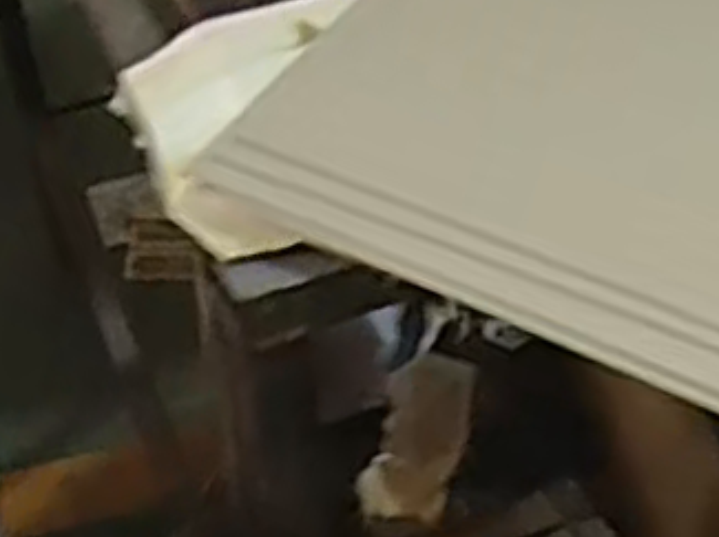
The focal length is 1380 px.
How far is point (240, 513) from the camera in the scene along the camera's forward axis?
1.53m

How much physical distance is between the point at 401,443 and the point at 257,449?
0.90m

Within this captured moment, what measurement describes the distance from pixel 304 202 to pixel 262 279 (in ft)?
0.13

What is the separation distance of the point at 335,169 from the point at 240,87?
10.1 centimetres

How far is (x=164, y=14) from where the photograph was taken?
2.428 feet

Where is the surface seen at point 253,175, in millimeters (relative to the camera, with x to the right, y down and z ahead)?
(-48, -42, 615)

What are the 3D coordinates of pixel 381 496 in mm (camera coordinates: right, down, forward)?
(11, 113, 680)

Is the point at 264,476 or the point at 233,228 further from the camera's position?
the point at 264,476

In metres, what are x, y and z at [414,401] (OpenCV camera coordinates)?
(0.027, 0.064, 0.667)

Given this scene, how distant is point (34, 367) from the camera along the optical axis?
1913 millimetres

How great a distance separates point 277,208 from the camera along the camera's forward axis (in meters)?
0.61

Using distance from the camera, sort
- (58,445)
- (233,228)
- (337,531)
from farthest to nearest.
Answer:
(58,445)
(337,531)
(233,228)

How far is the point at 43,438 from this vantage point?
1.70 metres

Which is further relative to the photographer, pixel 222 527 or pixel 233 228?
pixel 222 527

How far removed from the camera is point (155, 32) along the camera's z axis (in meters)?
0.73

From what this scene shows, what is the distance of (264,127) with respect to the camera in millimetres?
627

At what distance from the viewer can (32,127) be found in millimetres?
1767

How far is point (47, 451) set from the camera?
168.2cm

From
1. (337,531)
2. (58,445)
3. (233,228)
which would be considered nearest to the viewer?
(233,228)

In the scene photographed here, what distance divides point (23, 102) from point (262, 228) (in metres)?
1.20

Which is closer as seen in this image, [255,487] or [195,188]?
[195,188]

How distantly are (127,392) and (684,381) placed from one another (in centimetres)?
109.7

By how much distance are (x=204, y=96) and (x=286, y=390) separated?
34.06 inches
